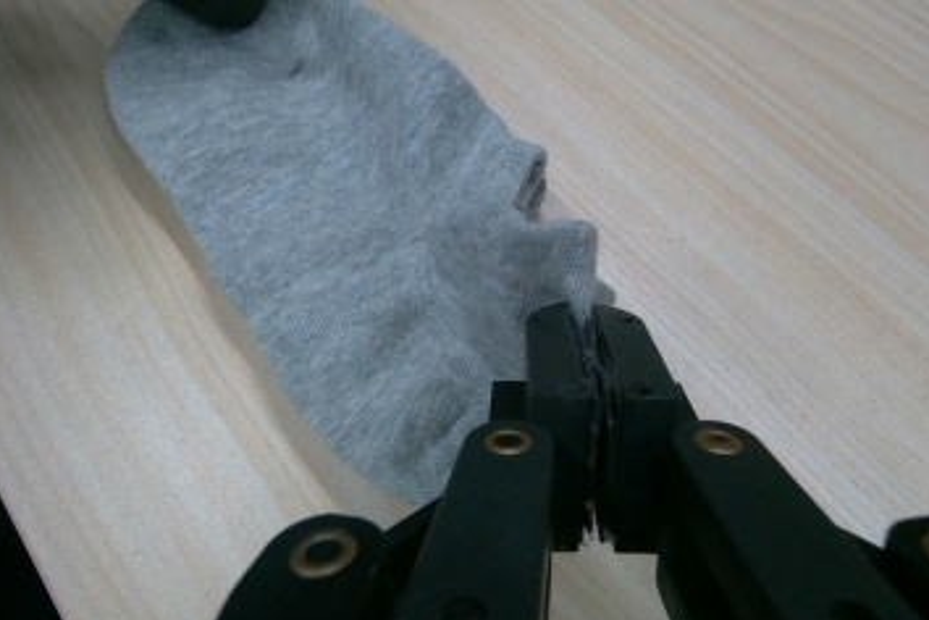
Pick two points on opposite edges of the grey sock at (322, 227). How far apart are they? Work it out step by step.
True span ~ 7.7 cm
Endpoints: (227, 290), (493, 116)
Span in the image = sqrt((493 - 227)**2 + (290 - 116)**2) = 318 px
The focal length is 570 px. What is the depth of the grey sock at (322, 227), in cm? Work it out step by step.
Depth = focal length * true span / span in the image = 570 * 7.7 / 318 = 13.8 cm
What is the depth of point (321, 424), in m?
0.11
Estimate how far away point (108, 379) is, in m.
0.13
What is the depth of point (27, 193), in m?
0.15
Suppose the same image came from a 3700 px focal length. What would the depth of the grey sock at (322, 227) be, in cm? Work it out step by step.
Depth = focal length * true span / span in the image = 3700 * 7.7 / 318 = 89.6 cm
